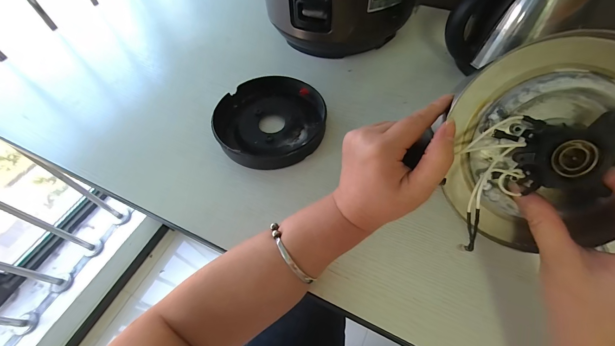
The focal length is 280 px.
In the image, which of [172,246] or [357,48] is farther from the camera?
[172,246]

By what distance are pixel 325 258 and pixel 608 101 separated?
0.23 metres

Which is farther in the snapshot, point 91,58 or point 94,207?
point 94,207

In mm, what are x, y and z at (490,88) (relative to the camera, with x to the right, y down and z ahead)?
(132, -61, 199)

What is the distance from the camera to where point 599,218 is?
7.47 inches

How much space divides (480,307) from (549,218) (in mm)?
123

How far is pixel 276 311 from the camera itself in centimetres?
24.5

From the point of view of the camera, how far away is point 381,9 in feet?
1.35

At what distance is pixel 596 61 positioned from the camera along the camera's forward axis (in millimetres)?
186

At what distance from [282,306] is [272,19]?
451 mm

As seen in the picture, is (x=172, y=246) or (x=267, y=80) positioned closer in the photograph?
(x=267, y=80)

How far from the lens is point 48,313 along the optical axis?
856 mm

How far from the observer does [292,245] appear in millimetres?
237

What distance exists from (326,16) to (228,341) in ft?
1.38

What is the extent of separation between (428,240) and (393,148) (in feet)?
0.51

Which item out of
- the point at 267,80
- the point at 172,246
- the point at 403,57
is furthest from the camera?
the point at 172,246

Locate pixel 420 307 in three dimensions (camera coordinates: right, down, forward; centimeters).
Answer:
(11.1, 13.1, 26.9)

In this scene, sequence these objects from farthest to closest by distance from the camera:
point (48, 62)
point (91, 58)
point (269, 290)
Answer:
point (91, 58)
point (48, 62)
point (269, 290)

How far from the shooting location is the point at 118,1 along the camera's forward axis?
0.86 metres

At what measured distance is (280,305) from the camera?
245mm

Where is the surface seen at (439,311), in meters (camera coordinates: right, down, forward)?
(0.127, 0.134, 0.266)

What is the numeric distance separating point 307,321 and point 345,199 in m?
0.36

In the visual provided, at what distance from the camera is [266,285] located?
0.23 metres
